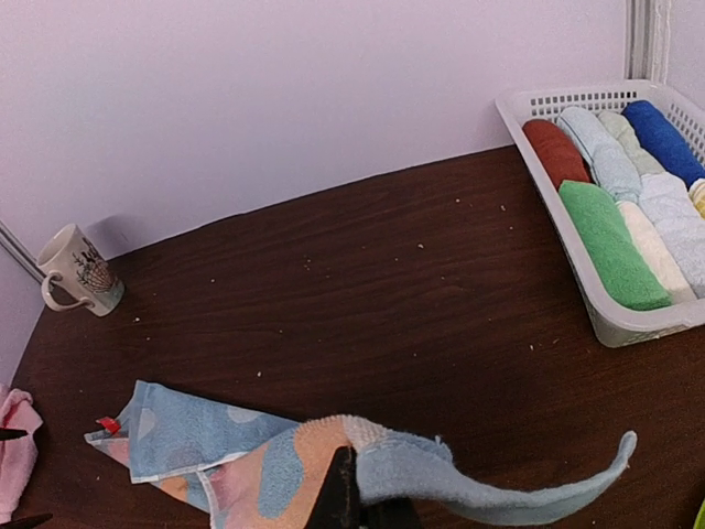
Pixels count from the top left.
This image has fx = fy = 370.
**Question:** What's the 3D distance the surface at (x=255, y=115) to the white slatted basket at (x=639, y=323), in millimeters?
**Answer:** 475 millimeters.

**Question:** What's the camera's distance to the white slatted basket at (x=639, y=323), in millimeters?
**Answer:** 181 millimeters.

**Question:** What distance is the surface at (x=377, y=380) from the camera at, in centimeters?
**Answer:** 32.4 centimeters.

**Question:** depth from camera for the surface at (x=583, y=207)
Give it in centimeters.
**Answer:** 28.5 centimeters.

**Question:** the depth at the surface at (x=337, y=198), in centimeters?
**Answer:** 52.3 centimeters.

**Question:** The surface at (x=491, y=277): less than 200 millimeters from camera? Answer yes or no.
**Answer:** No.

